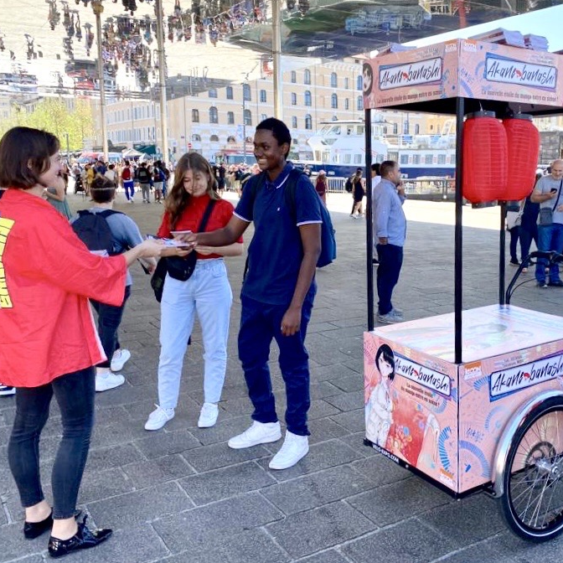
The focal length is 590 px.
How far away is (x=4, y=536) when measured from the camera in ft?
8.47

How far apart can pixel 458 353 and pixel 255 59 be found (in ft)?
62.7

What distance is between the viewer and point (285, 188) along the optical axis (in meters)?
2.88

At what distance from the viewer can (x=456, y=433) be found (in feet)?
7.77

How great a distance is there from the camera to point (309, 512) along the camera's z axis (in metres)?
2.72

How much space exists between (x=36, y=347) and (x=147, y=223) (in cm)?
1404

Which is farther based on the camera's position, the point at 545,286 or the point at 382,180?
the point at 545,286

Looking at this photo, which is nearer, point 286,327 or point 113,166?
point 286,327

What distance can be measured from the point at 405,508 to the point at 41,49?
2439 cm

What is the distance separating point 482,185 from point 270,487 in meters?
1.76

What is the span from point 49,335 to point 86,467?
4.16 ft

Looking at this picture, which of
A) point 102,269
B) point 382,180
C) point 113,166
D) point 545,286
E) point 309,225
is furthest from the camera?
point 113,166

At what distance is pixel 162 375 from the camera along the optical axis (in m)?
3.62

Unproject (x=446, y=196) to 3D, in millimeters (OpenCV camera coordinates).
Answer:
(7566, -3890, 26688)

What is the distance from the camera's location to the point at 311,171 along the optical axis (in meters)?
37.4

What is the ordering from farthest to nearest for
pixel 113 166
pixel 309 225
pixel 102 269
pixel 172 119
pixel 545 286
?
pixel 172 119 > pixel 113 166 > pixel 545 286 > pixel 309 225 > pixel 102 269

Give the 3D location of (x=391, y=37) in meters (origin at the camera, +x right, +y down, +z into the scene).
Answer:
(2.76, -6.11, 14.55)

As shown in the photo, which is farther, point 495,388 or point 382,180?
point 382,180

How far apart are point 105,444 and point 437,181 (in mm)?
28153

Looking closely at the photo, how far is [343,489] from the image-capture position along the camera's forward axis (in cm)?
293

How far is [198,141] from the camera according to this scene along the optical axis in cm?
6199

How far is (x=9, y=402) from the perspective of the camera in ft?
13.5

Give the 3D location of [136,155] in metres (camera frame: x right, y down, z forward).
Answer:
(-11.68, -10.19, 47.33)
